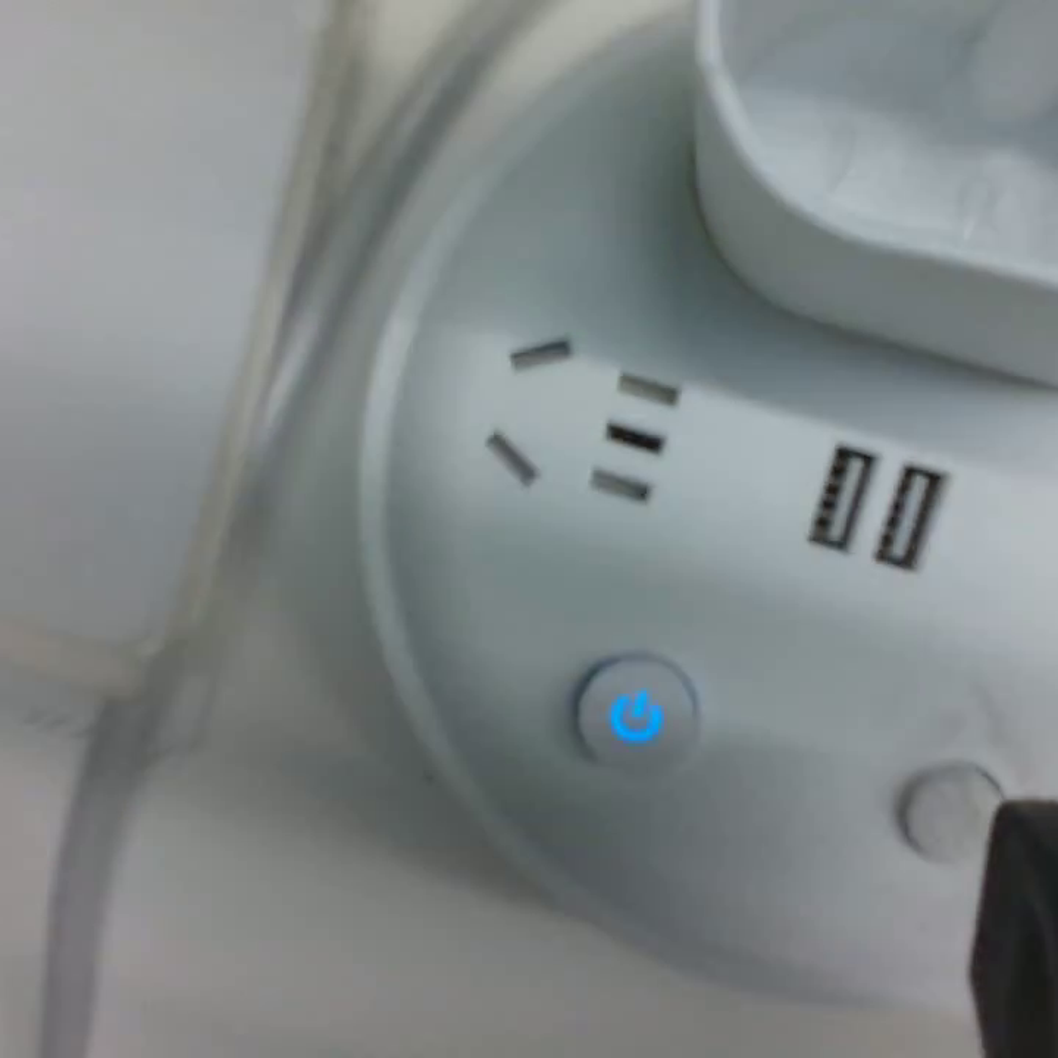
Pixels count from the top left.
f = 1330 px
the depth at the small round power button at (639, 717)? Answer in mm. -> Around 169 mm
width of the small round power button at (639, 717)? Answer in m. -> Around 0.015 m
